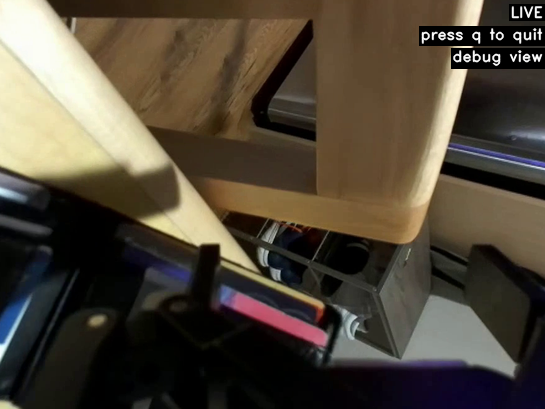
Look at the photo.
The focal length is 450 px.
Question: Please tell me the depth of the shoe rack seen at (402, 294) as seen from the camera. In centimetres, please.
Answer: 132.7 centimetres

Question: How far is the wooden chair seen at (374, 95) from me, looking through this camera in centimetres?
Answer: 19.7 centimetres

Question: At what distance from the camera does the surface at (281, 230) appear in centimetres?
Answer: 136.4 centimetres

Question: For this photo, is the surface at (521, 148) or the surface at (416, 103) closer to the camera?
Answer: The surface at (416, 103)

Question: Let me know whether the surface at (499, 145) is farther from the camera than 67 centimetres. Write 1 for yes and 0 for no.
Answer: 1

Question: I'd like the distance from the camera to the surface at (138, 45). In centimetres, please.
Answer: 106.0 centimetres

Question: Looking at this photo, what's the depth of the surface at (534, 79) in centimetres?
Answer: 119.8 centimetres

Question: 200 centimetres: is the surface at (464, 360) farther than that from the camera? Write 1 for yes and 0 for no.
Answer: 0

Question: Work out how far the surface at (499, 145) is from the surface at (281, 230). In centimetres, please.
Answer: 61.6 centimetres

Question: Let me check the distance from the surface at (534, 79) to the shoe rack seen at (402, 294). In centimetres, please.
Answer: 66.7 centimetres

